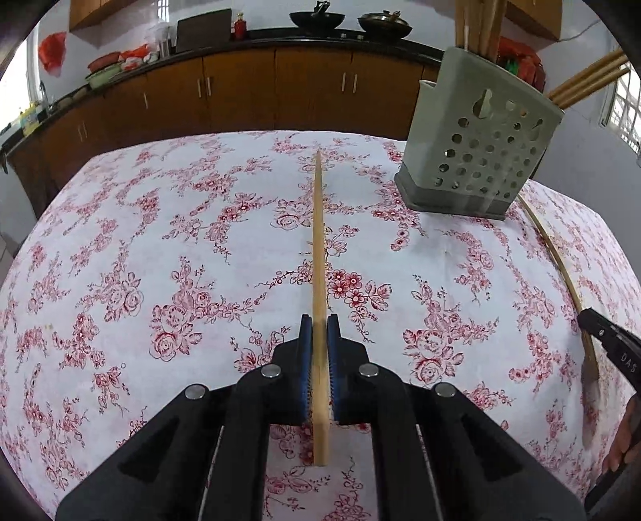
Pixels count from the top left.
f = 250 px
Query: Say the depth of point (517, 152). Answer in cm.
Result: 14.5cm
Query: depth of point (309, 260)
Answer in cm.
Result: 15.6cm
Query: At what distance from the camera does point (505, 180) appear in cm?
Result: 17.1cm
